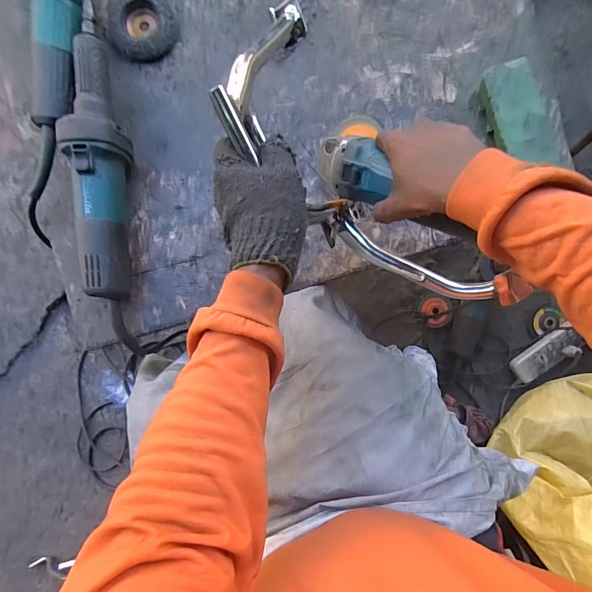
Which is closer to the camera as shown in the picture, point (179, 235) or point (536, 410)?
point (179, 235)

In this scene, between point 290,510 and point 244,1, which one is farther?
point 244,1

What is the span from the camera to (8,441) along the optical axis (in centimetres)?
101.5

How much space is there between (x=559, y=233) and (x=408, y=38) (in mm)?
442

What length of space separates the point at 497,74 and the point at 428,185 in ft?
1.012

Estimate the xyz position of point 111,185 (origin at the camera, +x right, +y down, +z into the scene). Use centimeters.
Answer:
(-24.2, -14.0, 54.7)

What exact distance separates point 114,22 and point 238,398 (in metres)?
0.583

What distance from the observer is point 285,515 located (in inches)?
15.43

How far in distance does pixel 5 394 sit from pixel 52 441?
17.0cm

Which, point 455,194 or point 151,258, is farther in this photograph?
point 151,258

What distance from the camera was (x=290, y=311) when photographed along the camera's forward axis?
0.523 meters

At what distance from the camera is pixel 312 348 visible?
1.524ft

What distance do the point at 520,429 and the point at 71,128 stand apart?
0.875 metres

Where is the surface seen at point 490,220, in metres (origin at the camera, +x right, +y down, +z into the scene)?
(0.153, -0.057, 0.292)

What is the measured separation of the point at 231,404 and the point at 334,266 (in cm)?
31.6

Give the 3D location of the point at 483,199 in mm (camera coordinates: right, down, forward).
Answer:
(150, -74, 300)

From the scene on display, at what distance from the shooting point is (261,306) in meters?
0.321

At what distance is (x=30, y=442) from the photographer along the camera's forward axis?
3.308ft

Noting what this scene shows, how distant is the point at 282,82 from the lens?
58.0 centimetres

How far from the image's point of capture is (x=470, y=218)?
1.020 feet

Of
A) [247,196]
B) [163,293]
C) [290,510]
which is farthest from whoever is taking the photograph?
[163,293]

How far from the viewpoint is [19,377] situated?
1008 millimetres

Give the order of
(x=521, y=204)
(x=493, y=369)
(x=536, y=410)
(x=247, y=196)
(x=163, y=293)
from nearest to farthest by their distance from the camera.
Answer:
1. (x=521, y=204)
2. (x=247, y=196)
3. (x=163, y=293)
4. (x=536, y=410)
5. (x=493, y=369)
